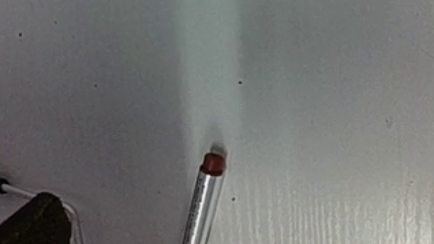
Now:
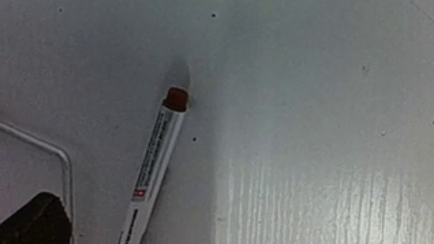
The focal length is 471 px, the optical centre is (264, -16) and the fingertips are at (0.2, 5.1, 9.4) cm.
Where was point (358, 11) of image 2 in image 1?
[377, 67]
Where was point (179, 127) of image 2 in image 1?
[217, 189]
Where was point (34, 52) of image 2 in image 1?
[69, 127]
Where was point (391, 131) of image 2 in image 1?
[418, 178]
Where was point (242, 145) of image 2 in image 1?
[278, 201]
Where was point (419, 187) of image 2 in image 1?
out of view
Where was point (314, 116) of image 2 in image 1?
[344, 170]
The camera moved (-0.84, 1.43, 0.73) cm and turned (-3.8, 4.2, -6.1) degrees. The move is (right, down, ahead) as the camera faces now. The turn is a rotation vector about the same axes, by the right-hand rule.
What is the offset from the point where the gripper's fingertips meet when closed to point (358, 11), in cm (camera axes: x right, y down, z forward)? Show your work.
Match in image 1: (377, 67)
Lens distortion: small
Without the rotation = (377, 67) rotated by (3.8, -4.2, 6.1) degrees = (333, 44)
Parallax in y = 44 − 11 = 33 px
Pixels from centre = 44 − (-16) = 60 px
Depth = (focal length × move down − pixels from centre × move ahead) ÷ parallax = (471 × 1.43 − 60 × 0.73) ÷ 33 = (673.53 − 43.8) ÷ 33 = 629.73 ÷ 33 = 19.1 cm
Right of the camera = (x − centre x) × depth ÷ focal length = (358 − 264) × 19.1 ÷ 471 = 3.8 cm
Down from the camera = (y − centre y) × depth ÷ focal length = (11 − (-16)) × 19.1 ÷ 471 = 1.1 cm
From the fingertips = (right, down, depth) − fingertips = (3.8, 1.1, 19.1) − (0.2, 5.1, 9.4) = (3.6, -4.0, 9.7) cm
Between the fingers? no
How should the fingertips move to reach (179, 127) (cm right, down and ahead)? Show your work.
Match in image 1: (217, 189)
Lens distortion: too large to triangulate
Depth by eye ≈ 20.0 cm
Right of the camera ≈ -3.8 cm
Down from the camera ≈ 6.3 cm
From the fingertips = (right, down, depth) − fingertips = (-3.8, 6.3, 20.0) − (0.2, 5.1, 9.4) = (-4.0, 1.2, 10.6) cm
Between the fingers? no
